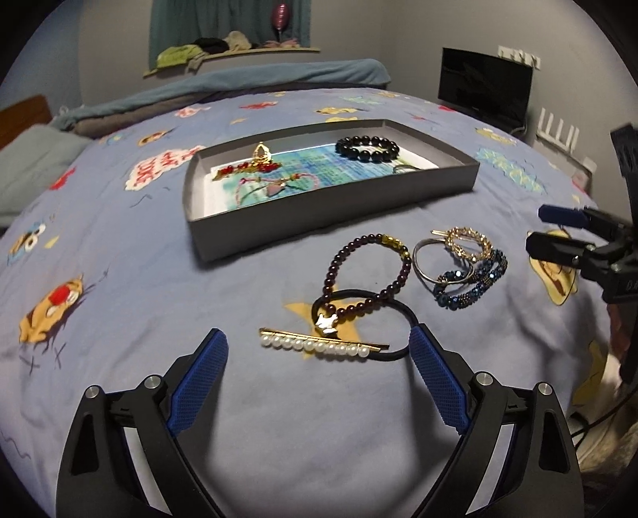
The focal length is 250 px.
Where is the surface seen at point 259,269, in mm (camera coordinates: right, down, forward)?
(-39, 4, 158)

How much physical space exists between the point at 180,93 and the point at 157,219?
3.305 feet

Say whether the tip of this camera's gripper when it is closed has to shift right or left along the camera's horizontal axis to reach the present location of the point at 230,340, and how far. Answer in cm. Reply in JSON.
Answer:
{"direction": "left", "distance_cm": 4.7}

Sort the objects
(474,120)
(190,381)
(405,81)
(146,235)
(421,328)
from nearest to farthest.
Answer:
(190,381) → (421,328) → (146,235) → (474,120) → (405,81)

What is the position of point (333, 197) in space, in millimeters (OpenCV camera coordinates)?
(11, -47, 172)

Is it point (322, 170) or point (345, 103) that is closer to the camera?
point (322, 170)

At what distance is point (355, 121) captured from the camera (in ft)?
1.071

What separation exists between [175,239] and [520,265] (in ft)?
0.981

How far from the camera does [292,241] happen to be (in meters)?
0.176

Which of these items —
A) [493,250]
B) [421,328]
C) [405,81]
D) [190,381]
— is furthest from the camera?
[405,81]

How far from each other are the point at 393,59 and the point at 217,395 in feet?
8.799

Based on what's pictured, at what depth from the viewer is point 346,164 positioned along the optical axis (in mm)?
279

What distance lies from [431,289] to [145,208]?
292 mm

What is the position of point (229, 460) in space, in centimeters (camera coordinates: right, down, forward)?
(-4.0, 8.8, 7.8)

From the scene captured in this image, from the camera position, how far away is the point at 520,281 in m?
0.147

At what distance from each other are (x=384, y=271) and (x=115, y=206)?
1.084ft

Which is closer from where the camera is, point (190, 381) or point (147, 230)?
point (190, 381)

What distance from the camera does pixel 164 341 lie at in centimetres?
11.6

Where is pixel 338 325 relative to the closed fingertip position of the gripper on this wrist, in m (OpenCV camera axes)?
(0.011, 0.000, 0.002)

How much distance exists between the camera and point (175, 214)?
8.35 inches

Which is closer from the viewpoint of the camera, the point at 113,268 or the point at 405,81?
the point at 113,268

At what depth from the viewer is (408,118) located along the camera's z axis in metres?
0.517

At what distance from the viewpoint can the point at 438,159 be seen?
0.901 ft

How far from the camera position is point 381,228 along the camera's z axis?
0.604 ft

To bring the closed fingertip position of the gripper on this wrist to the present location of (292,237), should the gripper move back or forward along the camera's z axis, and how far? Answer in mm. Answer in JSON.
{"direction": "forward", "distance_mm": 48}

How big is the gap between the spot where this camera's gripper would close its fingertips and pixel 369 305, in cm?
3.2

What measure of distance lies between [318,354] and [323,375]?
0.040ft
